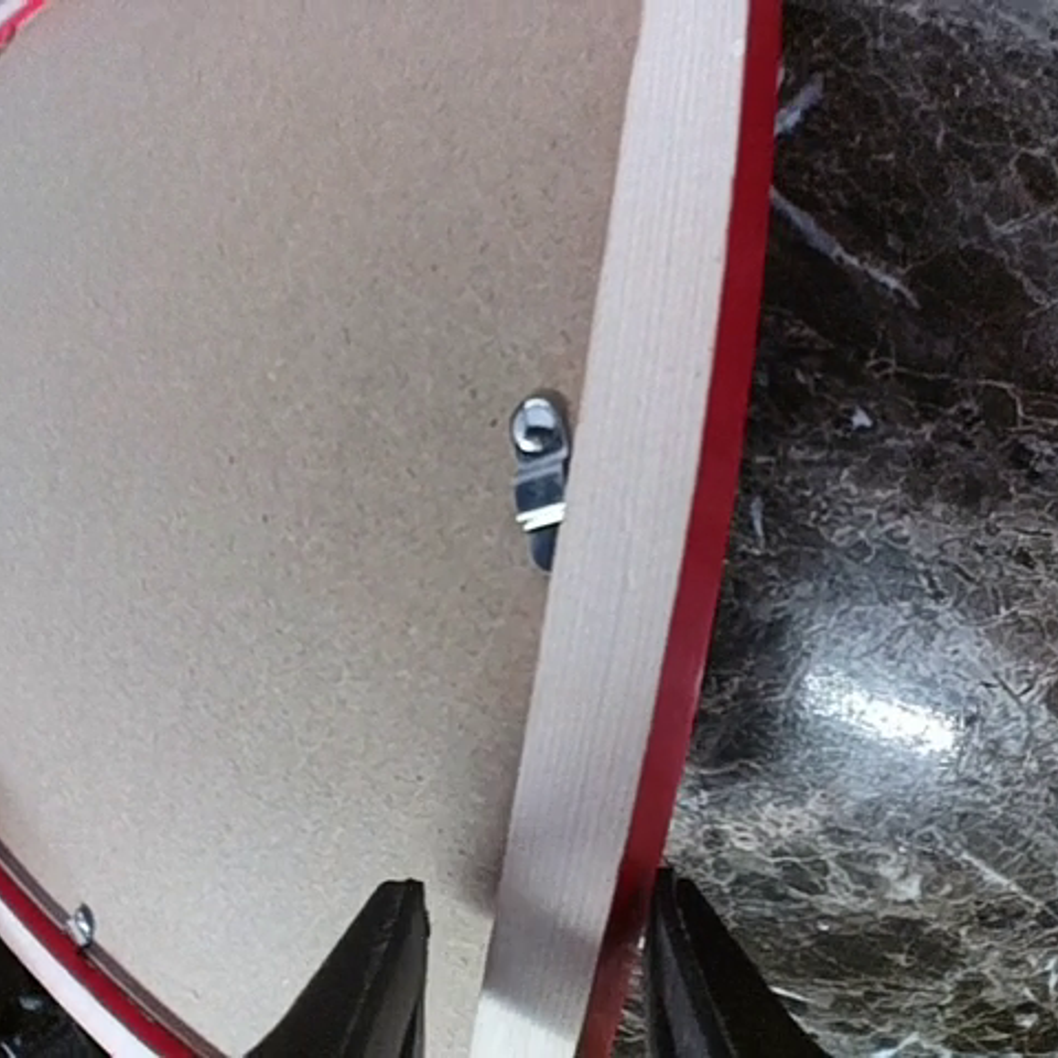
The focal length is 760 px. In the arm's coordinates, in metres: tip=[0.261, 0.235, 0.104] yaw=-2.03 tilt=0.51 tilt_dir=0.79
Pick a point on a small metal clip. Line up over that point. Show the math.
Small metal clip: pixel (541, 435)
Going straight down, the gripper lands at: (536, 913)
Error right in the picture ≈ -0.016 m
Error up in the picture ≈ 0.058 m
Picture right, in the arm's axes = (cos(yaw), sin(yaw)) = (cos(-2.03), sin(-2.03)) = (-0.443, -0.896)
Picture up, in the arm's axes = (-sin(yaw), cos(yaw)) = (0.896, -0.443)
Move = error right · picture right + error up · picture up = -0.016 · (-0.443, -0.896) + 0.058 · (0.896, -0.443) = (0.059, -0.011) m
New position = tip + move = (0.261, 0.235) + (0.059, -0.011) = (0.320, 0.224) m
Length of the move = √(0.059² + (-0.011)²) = 0.060 m
Lined up before the move (within 0.02 m)? 0.060 ≥ 0.02, so no
